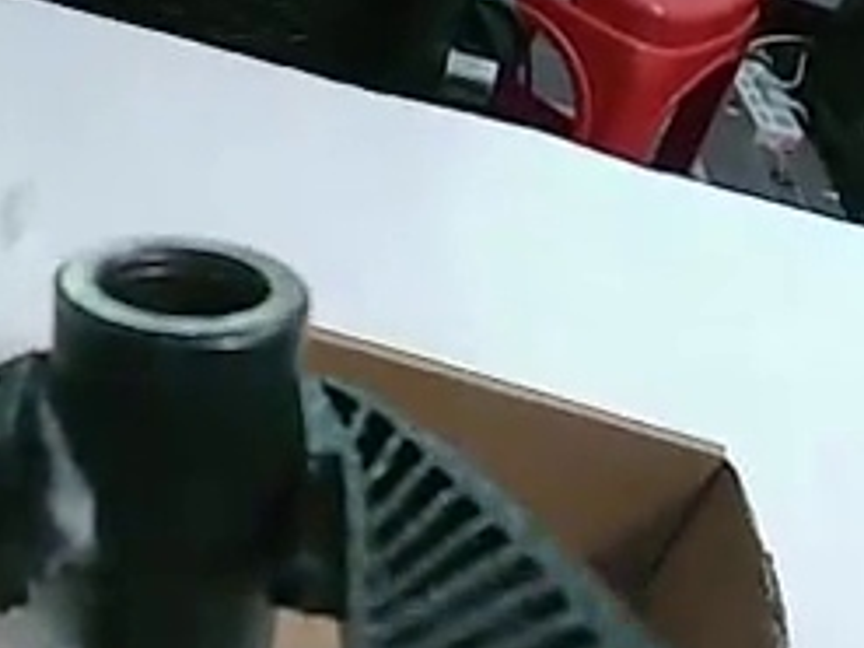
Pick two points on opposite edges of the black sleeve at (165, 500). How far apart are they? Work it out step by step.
Real span ≈ 2.0 cm
Opposite edges: (45, 493), (311, 510)
Span in pixels = √((311 - 45)² + (510 - 493)²) = 267 px
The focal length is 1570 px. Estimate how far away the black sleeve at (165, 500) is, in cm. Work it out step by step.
Depth = focal length · real span / span in pixels = 1570 · 2.0 / 267 = 11.8 cm
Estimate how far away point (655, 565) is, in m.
0.381
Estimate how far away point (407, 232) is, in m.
0.481
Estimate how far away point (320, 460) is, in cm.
12.1
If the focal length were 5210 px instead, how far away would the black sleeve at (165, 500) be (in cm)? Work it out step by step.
Depth = focal length · real span / span in pixels = 5210 · 2.0 / 267 = 39.0 cm
